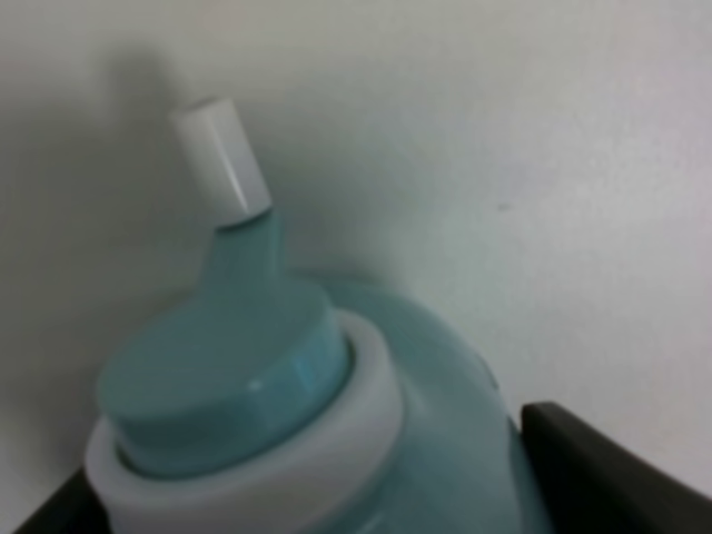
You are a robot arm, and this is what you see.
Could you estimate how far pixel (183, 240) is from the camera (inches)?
4.9
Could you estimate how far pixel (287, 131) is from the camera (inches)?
4.7
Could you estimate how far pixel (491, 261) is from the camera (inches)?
5.2
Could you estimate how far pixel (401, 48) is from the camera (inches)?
4.5
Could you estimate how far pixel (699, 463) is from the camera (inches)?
6.1
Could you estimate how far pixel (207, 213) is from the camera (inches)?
4.9
